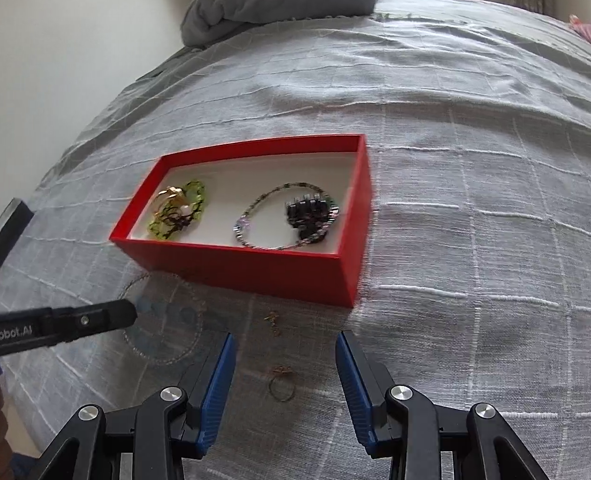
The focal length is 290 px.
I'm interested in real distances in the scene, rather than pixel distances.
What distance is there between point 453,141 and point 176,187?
0.249m

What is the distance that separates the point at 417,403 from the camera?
0.226 feet

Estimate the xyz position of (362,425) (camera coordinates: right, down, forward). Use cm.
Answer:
(2.0, 5.3, 6.9)

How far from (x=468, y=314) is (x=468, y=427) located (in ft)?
0.330

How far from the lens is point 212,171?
221 millimetres

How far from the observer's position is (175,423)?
0.208 ft

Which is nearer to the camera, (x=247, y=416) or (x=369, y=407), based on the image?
(x=369, y=407)

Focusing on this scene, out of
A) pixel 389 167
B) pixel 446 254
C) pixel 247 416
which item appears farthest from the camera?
pixel 389 167

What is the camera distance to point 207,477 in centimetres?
12.3

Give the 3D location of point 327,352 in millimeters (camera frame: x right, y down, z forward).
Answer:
(19, 64, 157)

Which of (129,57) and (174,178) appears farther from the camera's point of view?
(129,57)

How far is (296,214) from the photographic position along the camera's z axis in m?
0.155

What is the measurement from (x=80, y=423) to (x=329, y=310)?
14.4cm

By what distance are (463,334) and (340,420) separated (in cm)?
8.5

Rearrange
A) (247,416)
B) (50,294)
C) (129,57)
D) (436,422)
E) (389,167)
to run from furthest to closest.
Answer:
(129,57), (50,294), (389,167), (247,416), (436,422)

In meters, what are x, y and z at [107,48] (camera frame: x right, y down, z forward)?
(-1.008, -1.088, 1.085)

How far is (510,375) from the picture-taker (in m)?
0.116

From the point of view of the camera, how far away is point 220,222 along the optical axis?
0.189 meters

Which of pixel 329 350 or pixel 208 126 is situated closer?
pixel 329 350

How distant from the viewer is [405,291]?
6.43 inches

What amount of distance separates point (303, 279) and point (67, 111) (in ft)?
5.068

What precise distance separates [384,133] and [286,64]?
292 mm

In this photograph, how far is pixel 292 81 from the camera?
0.380 meters
